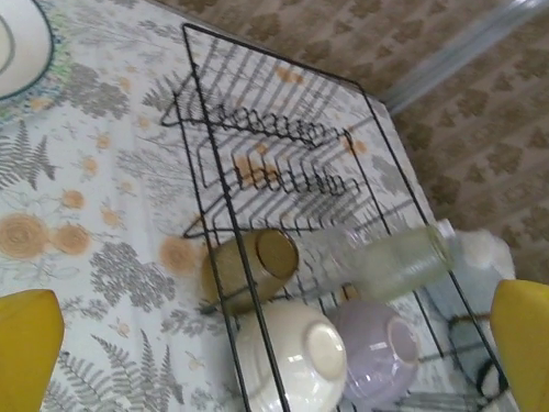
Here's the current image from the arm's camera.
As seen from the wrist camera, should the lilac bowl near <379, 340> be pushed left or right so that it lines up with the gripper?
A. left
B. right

A

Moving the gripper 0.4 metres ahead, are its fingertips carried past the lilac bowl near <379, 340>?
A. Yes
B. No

A

